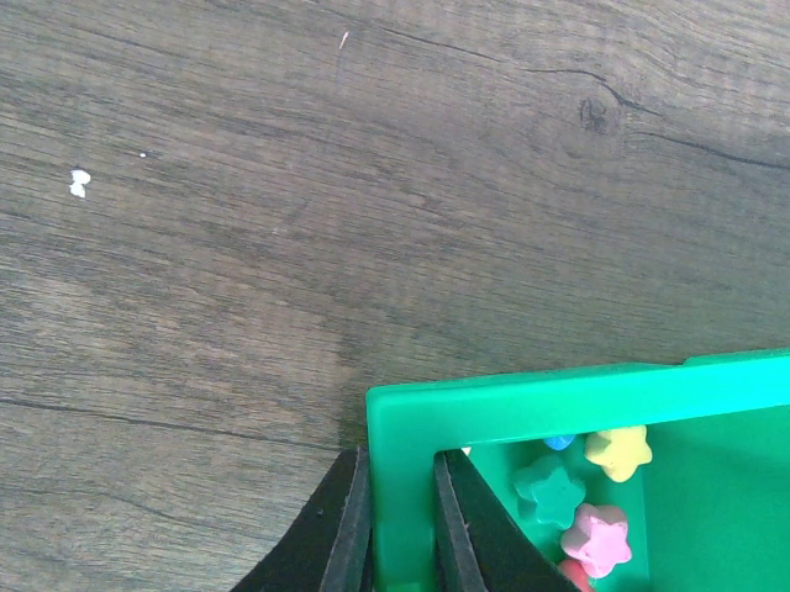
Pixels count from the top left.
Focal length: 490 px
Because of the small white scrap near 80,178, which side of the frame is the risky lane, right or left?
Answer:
Left
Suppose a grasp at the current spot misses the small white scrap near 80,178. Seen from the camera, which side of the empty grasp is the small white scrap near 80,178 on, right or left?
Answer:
Left
